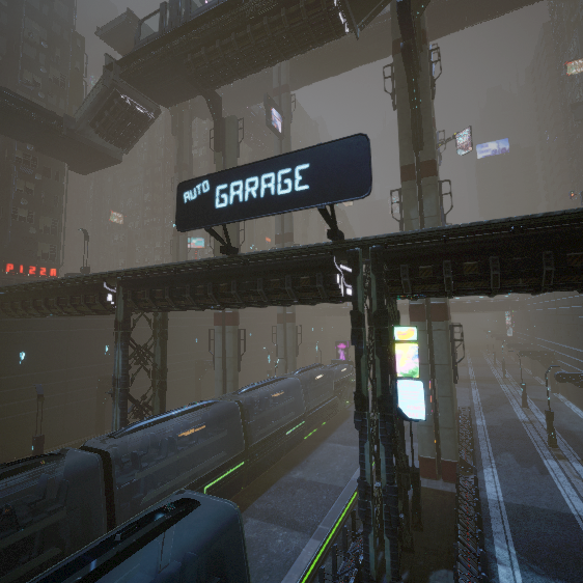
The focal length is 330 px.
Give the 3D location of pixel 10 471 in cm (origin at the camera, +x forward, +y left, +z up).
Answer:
(1055, 862, -552)

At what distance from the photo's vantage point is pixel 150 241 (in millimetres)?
75594

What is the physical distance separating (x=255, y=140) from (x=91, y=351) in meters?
42.9

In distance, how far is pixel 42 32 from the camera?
36.6 meters

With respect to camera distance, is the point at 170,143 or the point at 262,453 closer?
the point at 262,453

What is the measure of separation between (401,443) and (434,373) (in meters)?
7.65

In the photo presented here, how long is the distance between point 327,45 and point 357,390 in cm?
4191

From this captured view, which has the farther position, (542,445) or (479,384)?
(479,384)

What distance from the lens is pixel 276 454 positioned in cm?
2265

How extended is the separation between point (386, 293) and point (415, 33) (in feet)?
56.0

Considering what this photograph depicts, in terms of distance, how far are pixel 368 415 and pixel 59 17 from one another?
183 feet

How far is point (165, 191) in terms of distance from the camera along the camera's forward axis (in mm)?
75324

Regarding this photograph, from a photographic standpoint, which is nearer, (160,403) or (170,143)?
(160,403)

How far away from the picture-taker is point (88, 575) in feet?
19.4

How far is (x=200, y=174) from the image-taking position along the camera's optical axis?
2680 inches

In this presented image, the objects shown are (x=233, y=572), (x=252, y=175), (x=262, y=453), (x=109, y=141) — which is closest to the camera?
(x=233, y=572)

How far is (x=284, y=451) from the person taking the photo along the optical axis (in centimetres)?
2384

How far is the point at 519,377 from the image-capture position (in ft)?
164

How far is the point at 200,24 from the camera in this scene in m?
22.6

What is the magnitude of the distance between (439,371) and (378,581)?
11054mm

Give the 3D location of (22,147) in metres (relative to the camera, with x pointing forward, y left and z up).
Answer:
(34.33, 27.68, 14.84)

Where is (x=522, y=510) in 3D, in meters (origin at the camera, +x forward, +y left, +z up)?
(16.09, -11.14, -10.55)

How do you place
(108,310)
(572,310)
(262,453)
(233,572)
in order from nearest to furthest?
(233,572) < (108,310) < (262,453) < (572,310)
